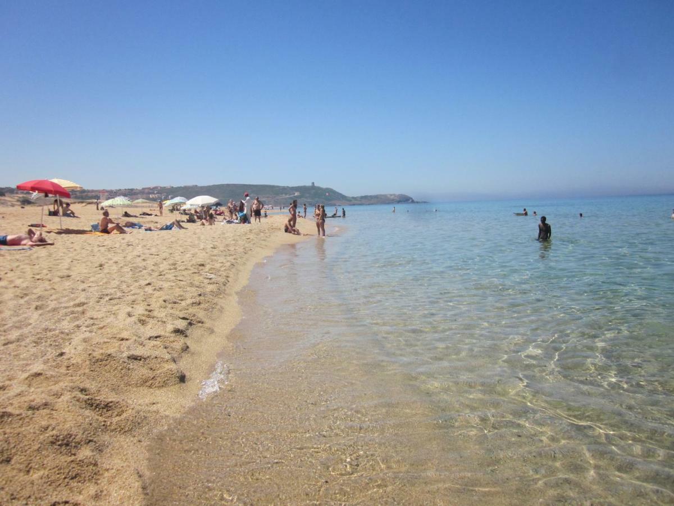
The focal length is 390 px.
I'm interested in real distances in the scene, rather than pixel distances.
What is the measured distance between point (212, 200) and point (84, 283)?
23.6m

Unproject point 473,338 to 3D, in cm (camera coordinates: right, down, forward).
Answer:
(183, 114, 518)

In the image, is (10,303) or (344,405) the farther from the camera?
(10,303)

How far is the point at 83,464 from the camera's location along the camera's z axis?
2.32 metres

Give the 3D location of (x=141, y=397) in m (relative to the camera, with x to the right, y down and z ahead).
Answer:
(-1.65, 1.22, 3.28)

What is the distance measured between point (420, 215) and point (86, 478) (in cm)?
6581

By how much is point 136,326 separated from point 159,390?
4.73 ft

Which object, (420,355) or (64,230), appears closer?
(420,355)

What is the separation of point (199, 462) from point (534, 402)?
2.89 metres

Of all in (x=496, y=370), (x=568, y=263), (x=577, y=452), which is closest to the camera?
(x=577, y=452)

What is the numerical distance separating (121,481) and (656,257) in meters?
14.5

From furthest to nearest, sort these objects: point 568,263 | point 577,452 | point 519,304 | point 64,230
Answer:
point 64,230 > point 568,263 > point 519,304 > point 577,452

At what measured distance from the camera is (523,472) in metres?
2.62

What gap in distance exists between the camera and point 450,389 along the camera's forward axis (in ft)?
12.4

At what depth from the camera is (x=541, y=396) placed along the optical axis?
3664 mm

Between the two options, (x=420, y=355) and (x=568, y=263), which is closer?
(x=420, y=355)

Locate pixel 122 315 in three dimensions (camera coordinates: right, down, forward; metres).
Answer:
(-2.72, 0.79, 4.92)

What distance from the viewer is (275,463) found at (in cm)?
263

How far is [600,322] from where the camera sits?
5.79 meters

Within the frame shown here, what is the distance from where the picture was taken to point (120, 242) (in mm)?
12922

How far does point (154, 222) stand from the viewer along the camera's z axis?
28828 millimetres

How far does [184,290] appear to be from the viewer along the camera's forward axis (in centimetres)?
679

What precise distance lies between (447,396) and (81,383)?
3180 mm
